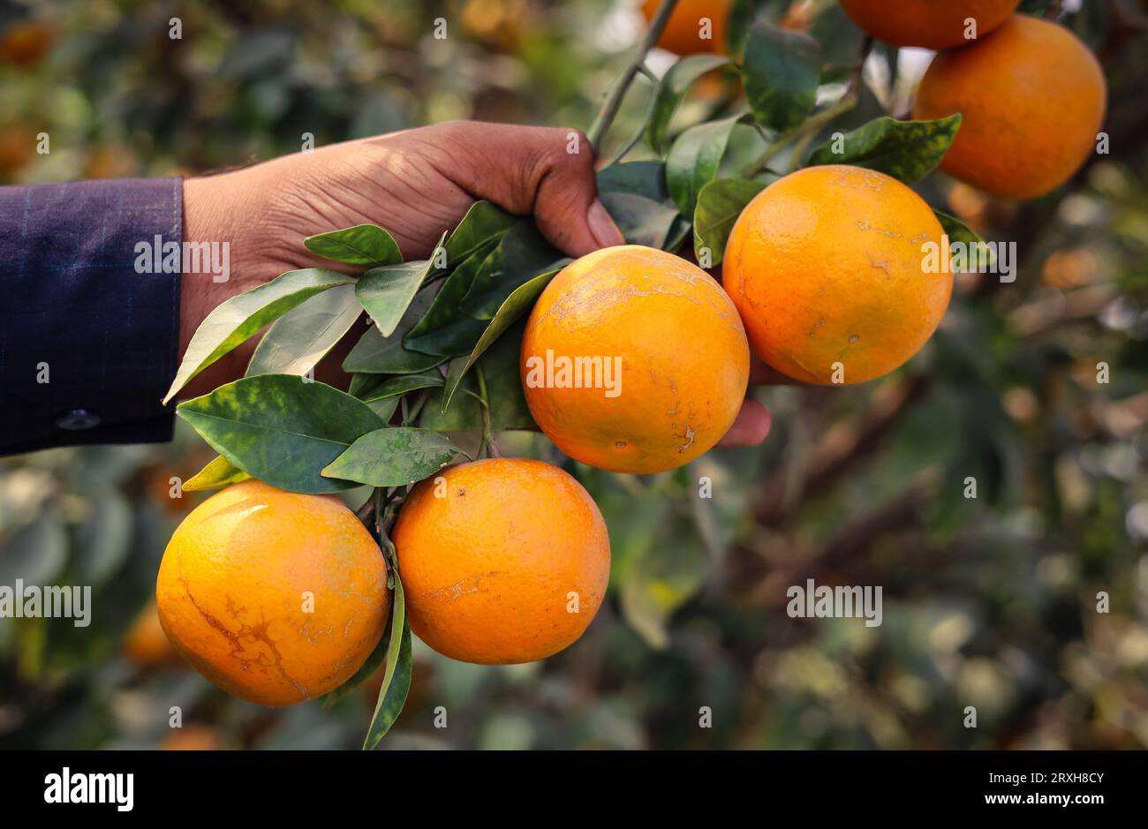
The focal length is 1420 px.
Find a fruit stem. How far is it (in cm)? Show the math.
Pixel: (487, 427)
Endpoints: (480, 362), (489, 457)
Span in the image = √((489 − 480)² + (457 − 362)²) = 95 px
Physical span ≈ 3.2 cm
Distance = focal length × physical span ÷ span in the image = 1420 × 3.2 ÷ 95 = 47.8 cm
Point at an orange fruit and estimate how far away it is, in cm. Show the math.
Pixel: (274, 592)
Endpoints: (163, 556), (381, 627)
Span in the image = √((381 − 163)² + (627 − 556)²) = 229 px
Physical span ≈ 6.9 cm
Distance = focal length × physical span ÷ span in the image = 1420 × 6.9 ÷ 229 = 42.8 cm
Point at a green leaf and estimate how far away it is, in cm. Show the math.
Pixel: (282, 427)
Endpoints: (176, 411), (380, 427)
Span in the image = √((380 − 176)² + (427 − 411)²) = 205 px
Physical span ≈ 6.4 cm
Distance = focal length × physical span ÷ span in the image = 1420 × 6.4 ÷ 205 = 44.3 cm
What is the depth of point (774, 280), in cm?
45.9
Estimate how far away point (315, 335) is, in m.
0.464
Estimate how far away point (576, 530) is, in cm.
44.6
